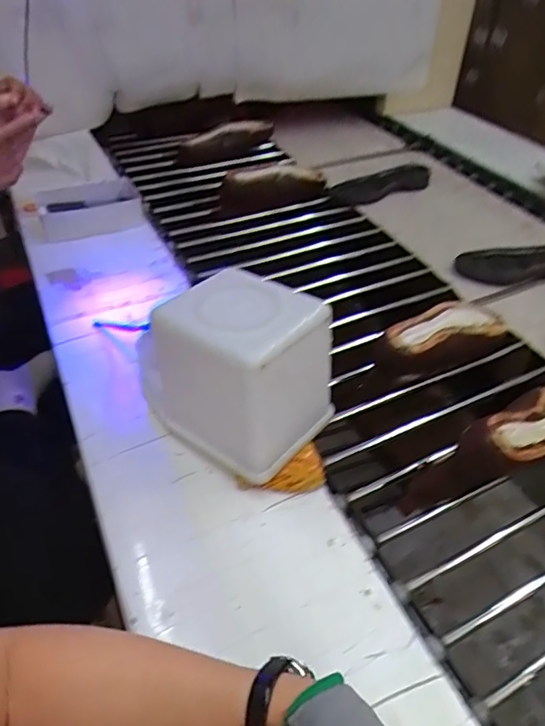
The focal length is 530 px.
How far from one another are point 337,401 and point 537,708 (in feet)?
1.429

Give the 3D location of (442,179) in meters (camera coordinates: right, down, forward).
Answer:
(0.438, -0.474, 1.376)

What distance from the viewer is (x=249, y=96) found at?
162.8 centimetres

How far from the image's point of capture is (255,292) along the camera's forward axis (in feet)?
1.890

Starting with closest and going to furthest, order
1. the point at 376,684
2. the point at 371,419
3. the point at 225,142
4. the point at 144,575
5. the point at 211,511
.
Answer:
the point at 376,684, the point at 144,575, the point at 211,511, the point at 371,419, the point at 225,142

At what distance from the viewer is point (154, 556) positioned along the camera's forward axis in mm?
531

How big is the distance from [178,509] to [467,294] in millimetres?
697

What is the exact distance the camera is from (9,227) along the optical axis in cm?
151.8

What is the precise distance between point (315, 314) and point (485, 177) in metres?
1.167

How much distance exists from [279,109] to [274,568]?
5.362 feet

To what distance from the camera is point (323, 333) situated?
551mm

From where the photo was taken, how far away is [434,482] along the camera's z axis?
24.22 inches

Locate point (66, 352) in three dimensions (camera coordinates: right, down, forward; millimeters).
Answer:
(-301, -15, 779)

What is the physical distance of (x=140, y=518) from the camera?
0.563 meters

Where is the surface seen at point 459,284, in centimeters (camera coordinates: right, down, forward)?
(35.8, -15.0, 102.6)

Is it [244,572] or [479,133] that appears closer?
[244,572]

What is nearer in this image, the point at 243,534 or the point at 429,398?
the point at 243,534

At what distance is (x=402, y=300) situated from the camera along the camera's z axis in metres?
0.989

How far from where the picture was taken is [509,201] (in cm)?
136.2

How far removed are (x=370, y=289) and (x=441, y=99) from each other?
1.203 metres

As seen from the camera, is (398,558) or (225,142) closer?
(398,558)

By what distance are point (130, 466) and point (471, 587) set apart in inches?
18.75

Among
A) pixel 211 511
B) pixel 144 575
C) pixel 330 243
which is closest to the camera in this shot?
pixel 144 575
